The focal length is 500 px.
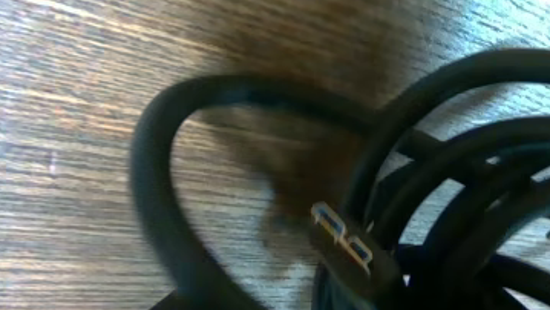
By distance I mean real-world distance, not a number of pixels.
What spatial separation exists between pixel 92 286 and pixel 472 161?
7.9 centimetres

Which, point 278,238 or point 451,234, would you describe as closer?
point 451,234

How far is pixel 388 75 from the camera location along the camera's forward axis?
10.1cm

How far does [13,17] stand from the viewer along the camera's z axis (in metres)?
0.079

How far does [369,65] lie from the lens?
0.099m

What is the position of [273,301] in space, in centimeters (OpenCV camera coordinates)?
(0.0, 3.6, 12.6)

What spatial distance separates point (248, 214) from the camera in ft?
0.361

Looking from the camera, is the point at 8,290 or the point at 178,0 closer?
the point at 178,0

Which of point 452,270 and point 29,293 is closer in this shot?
point 452,270

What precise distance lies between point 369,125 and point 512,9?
4.1 centimetres

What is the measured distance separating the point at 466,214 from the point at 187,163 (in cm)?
5.3

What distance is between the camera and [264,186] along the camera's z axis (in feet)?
0.352

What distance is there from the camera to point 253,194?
0.108 m

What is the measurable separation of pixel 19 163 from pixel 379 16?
6.9 centimetres

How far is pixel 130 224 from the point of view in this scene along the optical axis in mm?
104

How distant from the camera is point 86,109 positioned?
0.089m

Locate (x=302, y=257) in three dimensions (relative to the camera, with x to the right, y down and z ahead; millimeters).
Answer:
(7, 24, 121)

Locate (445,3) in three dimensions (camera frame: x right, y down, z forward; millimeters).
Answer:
(35, -31, 96)

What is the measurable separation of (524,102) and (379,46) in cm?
4.5

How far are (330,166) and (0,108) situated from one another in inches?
2.40

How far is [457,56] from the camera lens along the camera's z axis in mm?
103
